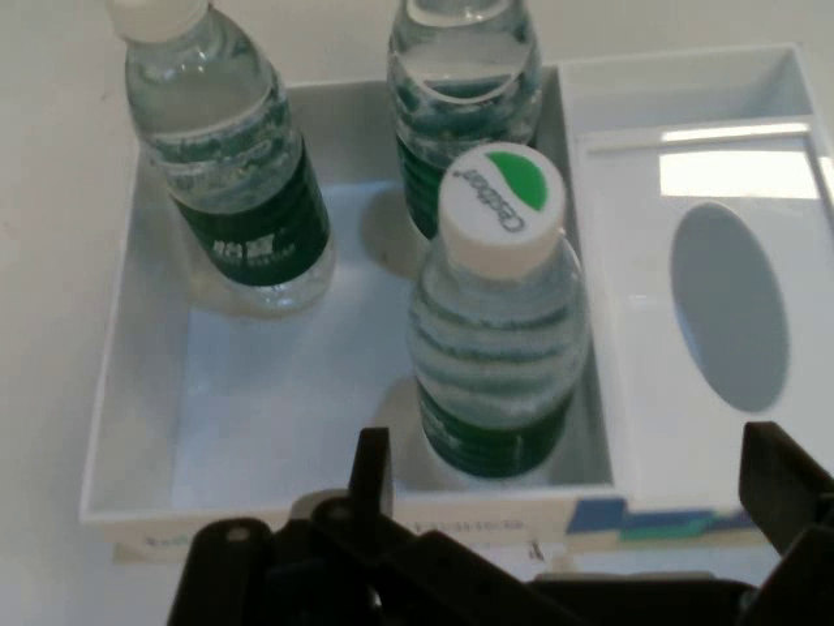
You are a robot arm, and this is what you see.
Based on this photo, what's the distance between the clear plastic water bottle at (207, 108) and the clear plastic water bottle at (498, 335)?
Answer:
135 mm
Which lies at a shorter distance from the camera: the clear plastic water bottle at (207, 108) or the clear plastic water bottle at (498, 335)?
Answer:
the clear plastic water bottle at (498, 335)
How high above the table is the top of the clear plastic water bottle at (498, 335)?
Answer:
192 mm
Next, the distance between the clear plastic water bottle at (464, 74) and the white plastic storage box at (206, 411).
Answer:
206 mm
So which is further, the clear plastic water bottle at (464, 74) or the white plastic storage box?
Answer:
the white plastic storage box
